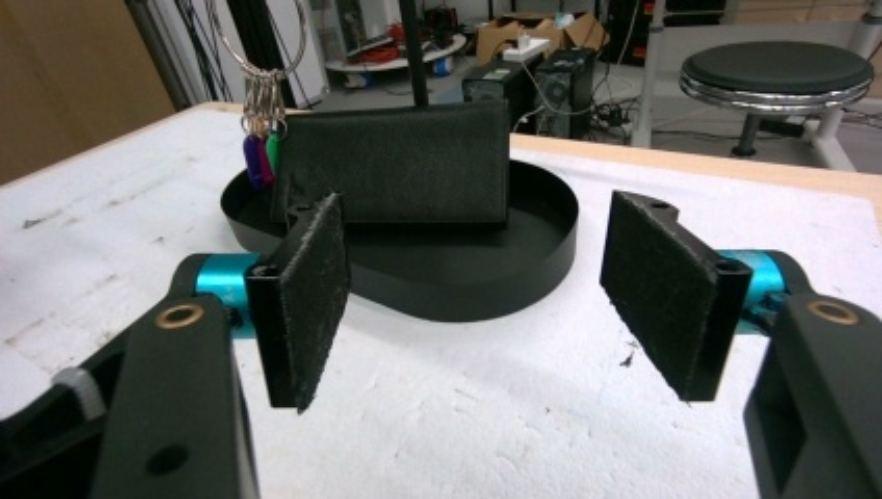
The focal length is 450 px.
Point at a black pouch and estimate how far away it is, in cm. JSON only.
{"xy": [412, 161], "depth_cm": 33.5}
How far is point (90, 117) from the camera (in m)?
1.608
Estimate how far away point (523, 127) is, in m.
1.776
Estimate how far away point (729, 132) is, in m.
1.764
